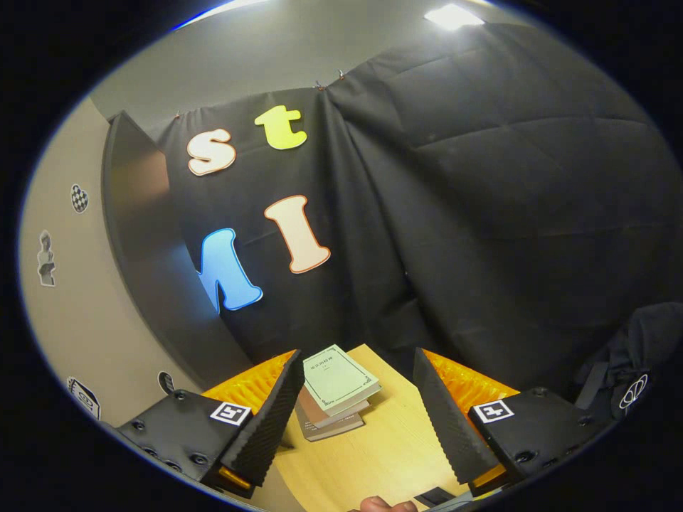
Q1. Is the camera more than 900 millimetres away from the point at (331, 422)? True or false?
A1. false

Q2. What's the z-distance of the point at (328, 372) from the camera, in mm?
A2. about 537 millimetres

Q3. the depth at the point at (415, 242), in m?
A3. about 0.709 metres

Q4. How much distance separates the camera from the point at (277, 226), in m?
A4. about 0.792 metres

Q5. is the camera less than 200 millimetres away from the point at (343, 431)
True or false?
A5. false

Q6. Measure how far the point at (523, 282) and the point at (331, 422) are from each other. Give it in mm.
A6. about 665 millimetres

